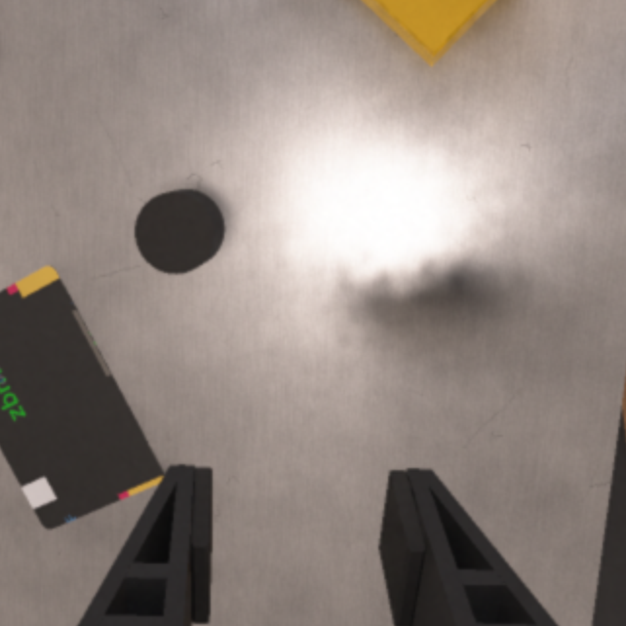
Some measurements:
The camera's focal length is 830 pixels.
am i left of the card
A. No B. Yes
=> A. No
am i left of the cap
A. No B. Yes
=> A. No
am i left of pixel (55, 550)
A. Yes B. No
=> B. No
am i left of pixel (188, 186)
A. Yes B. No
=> B. No
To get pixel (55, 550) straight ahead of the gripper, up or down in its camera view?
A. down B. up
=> A. down
